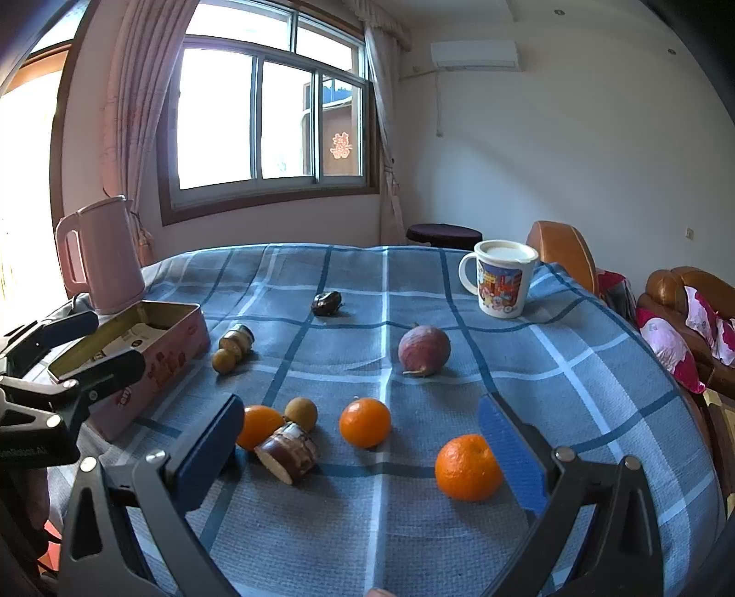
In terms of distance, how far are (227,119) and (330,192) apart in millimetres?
931

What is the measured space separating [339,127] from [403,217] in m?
1.11

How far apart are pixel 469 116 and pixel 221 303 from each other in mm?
2563

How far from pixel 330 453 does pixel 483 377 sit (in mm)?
164

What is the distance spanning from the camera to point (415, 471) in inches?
6.72

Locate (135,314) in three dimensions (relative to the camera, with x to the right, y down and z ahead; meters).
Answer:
(-0.341, 0.000, 0.329)

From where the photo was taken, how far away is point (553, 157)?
161.8cm

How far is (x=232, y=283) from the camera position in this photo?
1.563ft

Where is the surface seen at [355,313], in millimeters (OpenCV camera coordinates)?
(-4, -2, 391)

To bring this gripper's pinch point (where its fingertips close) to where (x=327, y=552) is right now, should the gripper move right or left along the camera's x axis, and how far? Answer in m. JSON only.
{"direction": "left", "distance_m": 0.019}

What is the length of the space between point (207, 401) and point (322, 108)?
2116 millimetres

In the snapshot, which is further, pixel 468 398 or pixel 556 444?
pixel 468 398

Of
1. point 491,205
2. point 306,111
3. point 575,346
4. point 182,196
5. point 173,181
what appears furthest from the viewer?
point 491,205

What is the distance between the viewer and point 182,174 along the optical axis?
108.7 centimetres

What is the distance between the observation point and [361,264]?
48.8 cm

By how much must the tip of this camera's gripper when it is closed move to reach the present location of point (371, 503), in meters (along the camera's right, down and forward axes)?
(0.007, 0.082, 0.019)

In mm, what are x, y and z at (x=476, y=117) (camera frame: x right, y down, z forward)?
(1028, -1720, 1854)

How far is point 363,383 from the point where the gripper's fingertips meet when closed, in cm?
13.6

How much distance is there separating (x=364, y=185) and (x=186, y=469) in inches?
98.81

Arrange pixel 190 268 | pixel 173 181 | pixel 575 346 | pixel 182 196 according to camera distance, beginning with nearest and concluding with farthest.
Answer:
pixel 575 346
pixel 190 268
pixel 173 181
pixel 182 196

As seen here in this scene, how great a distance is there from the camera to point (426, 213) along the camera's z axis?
8.317 feet

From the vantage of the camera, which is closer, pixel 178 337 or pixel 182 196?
pixel 178 337

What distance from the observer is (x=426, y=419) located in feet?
0.71

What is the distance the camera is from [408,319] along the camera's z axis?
0.37 meters

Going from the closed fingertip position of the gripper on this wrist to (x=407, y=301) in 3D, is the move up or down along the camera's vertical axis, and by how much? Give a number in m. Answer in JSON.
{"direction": "up", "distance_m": 0.057}

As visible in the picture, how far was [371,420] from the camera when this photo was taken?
0.18 metres

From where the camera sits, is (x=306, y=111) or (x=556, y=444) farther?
(x=306, y=111)
